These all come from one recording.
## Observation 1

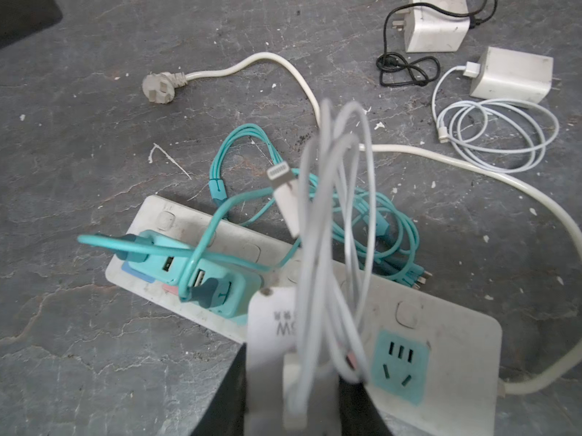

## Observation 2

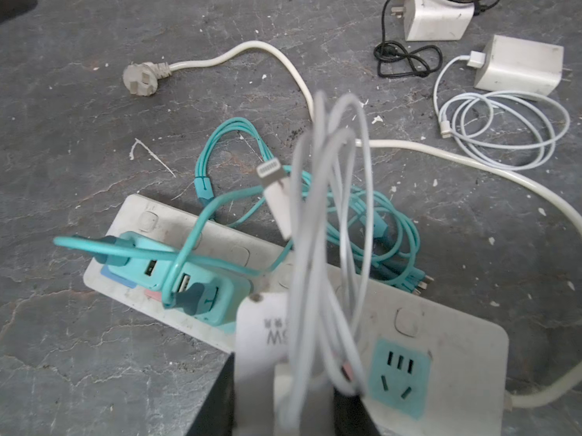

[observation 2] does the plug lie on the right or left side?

Left

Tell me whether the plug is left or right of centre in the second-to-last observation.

Left

